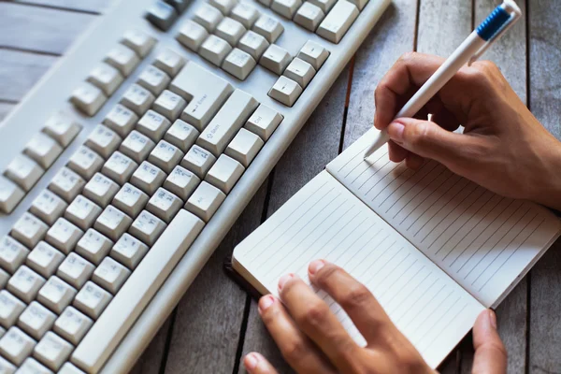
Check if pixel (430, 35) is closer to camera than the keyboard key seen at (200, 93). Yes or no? no
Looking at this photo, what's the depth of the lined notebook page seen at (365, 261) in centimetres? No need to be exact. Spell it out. fifty-three centimetres
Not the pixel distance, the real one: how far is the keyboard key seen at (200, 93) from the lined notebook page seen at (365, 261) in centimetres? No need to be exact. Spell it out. fourteen centimetres
